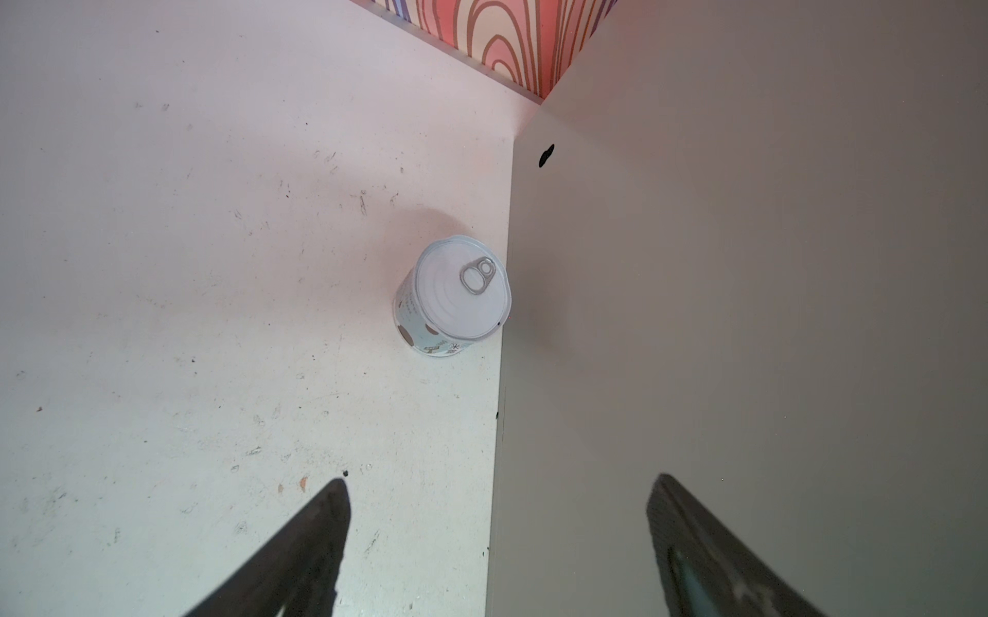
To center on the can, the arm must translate left.
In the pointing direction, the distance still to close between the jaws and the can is 151 millimeters.
